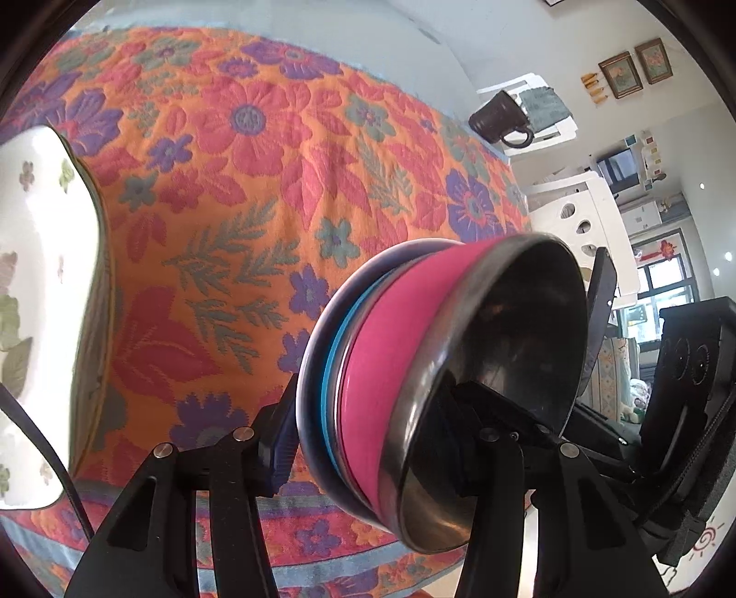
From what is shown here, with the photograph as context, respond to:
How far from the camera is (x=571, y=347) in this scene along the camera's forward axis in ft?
0.36

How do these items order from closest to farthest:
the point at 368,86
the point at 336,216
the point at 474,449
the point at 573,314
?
the point at 474,449 → the point at 573,314 → the point at 336,216 → the point at 368,86

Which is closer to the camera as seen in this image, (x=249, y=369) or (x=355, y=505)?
(x=355, y=505)

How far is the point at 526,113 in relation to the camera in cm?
60.7

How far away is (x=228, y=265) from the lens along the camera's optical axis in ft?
0.47

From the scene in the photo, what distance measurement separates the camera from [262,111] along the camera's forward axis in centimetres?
17.4

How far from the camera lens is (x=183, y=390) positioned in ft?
0.38

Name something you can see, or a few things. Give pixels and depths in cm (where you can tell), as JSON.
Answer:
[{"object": "dark mug", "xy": [499, 120], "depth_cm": 35.0}, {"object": "white flowered plate", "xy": [37, 299]}, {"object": "floral tablecloth", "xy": [258, 193], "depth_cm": 16.0}]

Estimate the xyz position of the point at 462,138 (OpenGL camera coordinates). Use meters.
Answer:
(0.139, 0.238, -0.333)

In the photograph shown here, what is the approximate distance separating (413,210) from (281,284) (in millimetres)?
134

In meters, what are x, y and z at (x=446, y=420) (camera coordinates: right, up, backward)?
(0.027, -0.038, -0.086)

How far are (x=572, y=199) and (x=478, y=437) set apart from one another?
0.77 meters

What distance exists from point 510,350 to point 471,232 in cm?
17.9

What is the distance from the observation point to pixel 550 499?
0.172ft

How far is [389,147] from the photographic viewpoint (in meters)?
0.24

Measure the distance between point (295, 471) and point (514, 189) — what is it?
468mm

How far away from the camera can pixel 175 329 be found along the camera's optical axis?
0.396 ft

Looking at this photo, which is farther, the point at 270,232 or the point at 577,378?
the point at 270,232
